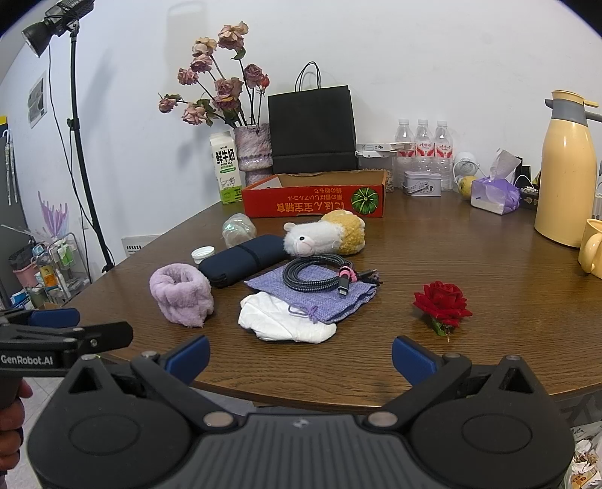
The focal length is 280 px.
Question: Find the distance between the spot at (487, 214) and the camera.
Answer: 56.3 cm

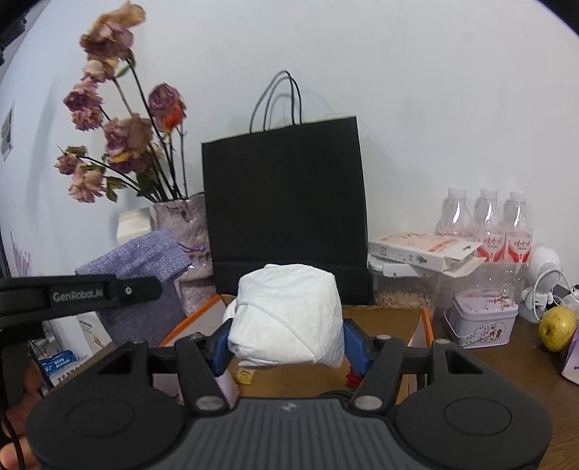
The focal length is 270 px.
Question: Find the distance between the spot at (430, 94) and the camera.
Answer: 35.0 cm

